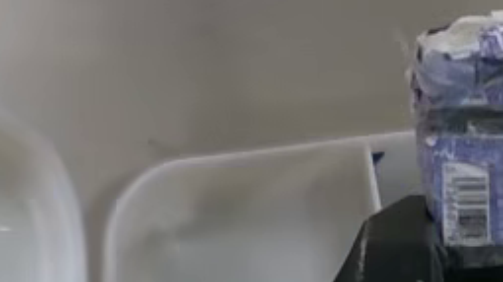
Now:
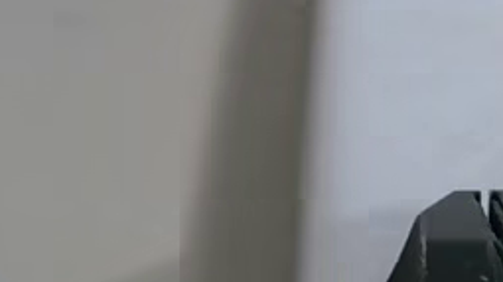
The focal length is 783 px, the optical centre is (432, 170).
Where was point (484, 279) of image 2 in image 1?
on the gripper
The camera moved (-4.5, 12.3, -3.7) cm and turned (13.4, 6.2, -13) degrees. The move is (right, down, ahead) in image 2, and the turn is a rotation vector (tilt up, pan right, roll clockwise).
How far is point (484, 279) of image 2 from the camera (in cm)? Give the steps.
Match in image 1: it moves with the camera, so can't triangulate
Estimated depth: about 7.1 cm
